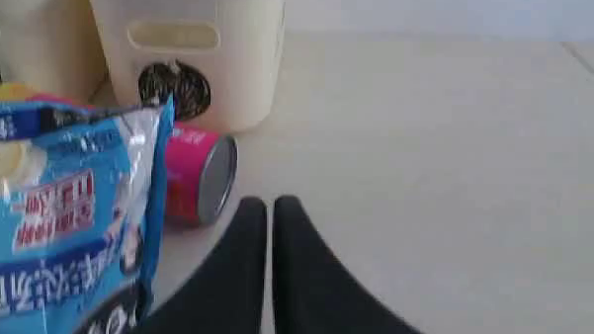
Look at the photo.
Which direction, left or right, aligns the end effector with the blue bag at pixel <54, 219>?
left
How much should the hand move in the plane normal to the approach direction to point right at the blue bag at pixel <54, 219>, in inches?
4.2 in to the left, then 2.6 in down
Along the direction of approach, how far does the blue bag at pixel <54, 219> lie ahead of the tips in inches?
4.1 in
